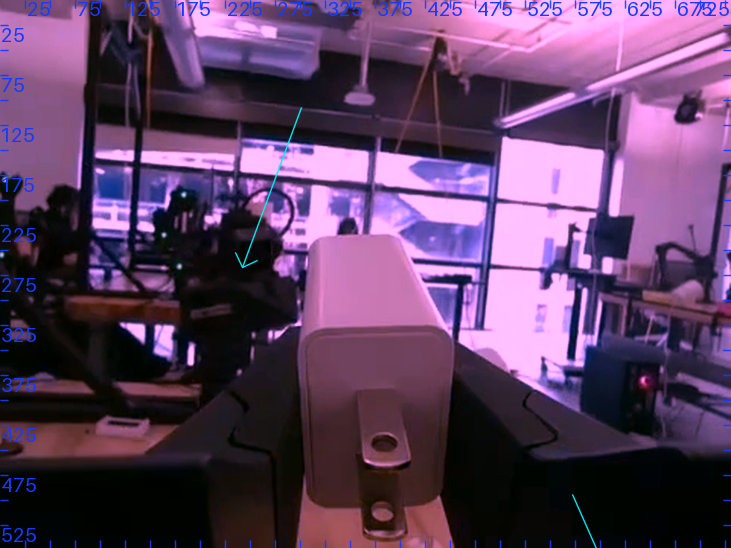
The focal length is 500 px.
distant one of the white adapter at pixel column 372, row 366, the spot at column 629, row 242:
the spot at column 629, row 242
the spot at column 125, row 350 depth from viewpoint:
6 feet
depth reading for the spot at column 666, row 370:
11 feet
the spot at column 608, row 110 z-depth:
15 feet
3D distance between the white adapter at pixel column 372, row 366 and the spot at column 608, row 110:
17 feet
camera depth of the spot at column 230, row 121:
14 feet
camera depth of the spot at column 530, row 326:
15 feet
